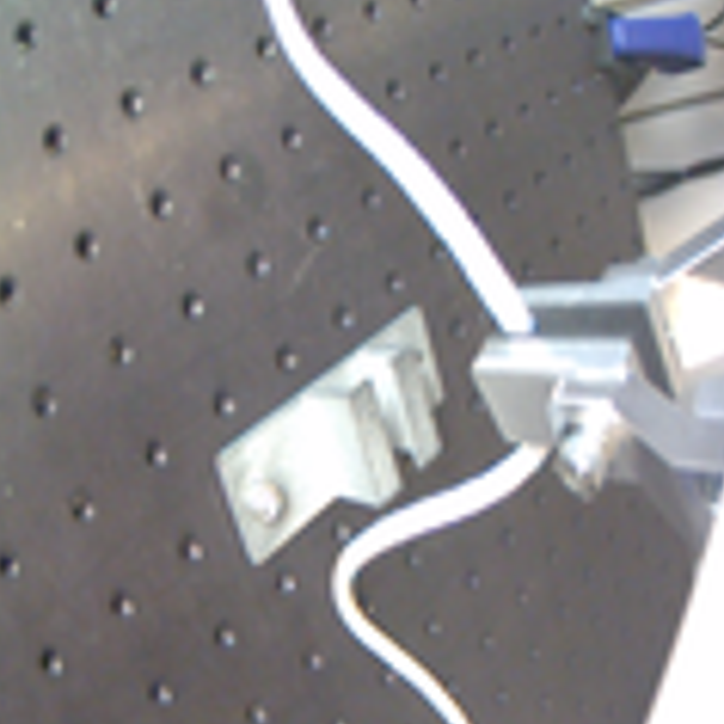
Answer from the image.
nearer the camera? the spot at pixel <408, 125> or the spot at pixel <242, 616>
spot at pixel <242, 616>
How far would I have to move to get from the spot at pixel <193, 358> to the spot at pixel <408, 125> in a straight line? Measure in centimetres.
10.8
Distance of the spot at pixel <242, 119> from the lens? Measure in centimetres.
19.8
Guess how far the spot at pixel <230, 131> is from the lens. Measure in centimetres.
19.5
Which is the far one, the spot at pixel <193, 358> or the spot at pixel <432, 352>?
spot at pixel <432, 352>
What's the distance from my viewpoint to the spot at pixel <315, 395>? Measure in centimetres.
20.4
